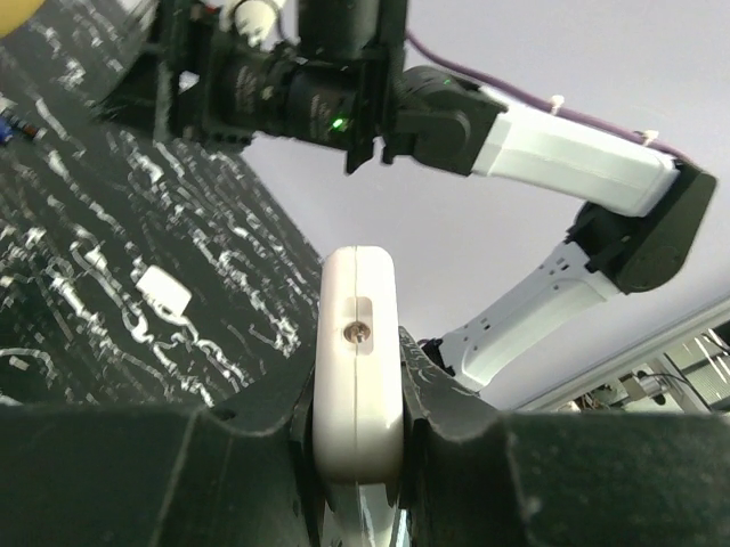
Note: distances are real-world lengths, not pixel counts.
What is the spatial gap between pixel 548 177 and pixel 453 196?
0.445 m

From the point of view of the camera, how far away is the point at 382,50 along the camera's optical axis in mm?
289

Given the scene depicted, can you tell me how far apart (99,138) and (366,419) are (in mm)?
535

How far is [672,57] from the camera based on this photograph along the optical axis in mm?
677

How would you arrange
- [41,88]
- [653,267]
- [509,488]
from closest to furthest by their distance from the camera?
[509,488], [653,267], [41,88]

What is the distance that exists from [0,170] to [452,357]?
469mm

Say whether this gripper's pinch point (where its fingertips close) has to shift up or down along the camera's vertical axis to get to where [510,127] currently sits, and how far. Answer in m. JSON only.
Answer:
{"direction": "up", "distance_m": 0.130}

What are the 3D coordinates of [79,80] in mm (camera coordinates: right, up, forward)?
(-341, 234, 521)

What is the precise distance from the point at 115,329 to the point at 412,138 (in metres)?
0.279

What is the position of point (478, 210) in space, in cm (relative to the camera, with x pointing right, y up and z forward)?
(20.1, 12.1, 79.7)

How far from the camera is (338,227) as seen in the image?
0.855 m

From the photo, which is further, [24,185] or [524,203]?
[524,203]

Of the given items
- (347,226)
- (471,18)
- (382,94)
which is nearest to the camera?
(382,94)

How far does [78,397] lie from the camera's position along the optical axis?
30.3 cm

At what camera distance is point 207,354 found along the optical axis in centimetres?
42.8

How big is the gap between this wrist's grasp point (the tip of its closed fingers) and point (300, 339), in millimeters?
445

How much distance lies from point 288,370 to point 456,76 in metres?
0.291

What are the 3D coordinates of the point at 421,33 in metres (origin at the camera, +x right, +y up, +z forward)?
(0.091, 0.408, 0.736)

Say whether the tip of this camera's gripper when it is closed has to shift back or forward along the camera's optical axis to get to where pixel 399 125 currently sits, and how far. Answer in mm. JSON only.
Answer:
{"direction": "forward", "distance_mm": 147}

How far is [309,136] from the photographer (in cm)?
31.8

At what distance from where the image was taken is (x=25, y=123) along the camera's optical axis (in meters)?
0.405

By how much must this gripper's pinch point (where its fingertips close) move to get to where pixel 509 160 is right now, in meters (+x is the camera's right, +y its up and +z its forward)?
(0.111, 0.110, 0.191)

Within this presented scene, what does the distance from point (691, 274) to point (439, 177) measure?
0.467 m

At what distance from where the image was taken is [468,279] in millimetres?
839

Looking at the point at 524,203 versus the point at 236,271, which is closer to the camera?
the point at 236,271

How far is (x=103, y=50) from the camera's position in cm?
60.4

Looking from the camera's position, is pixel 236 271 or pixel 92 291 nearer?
pixel 92 291
